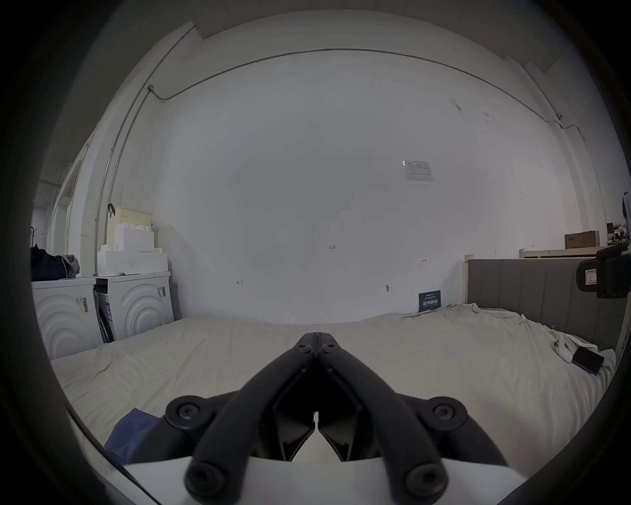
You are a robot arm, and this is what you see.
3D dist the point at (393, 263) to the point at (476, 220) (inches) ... 31.9
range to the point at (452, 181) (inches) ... 43.6
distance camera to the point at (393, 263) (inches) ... 44.6
